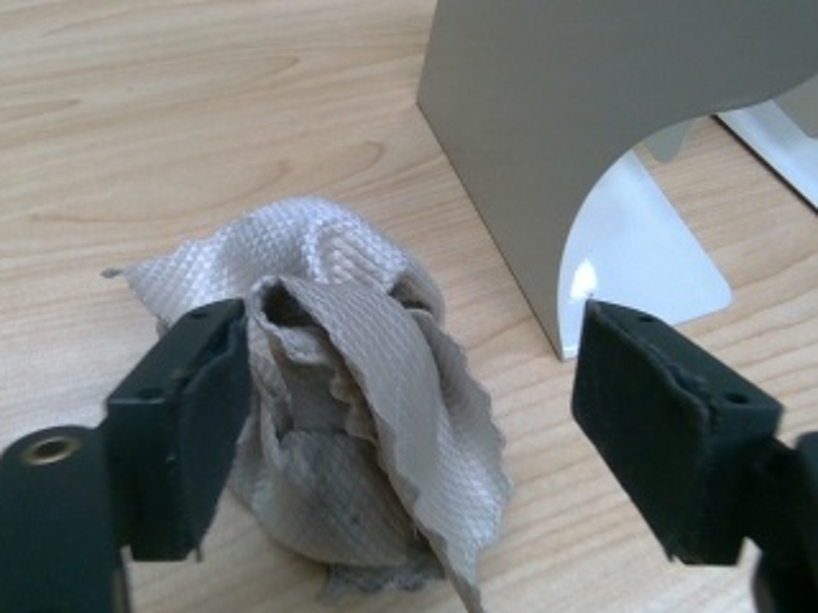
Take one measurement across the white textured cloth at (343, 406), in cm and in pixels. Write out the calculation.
Physical span ≈ 11.6 cm
Edge pixels: (248, 217), (430, 577)
Span in the image = √((430 − 248)² + (577 − 217)²) = 403 px
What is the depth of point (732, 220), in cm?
24.0
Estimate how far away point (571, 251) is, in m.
0.22
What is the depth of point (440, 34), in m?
0.22
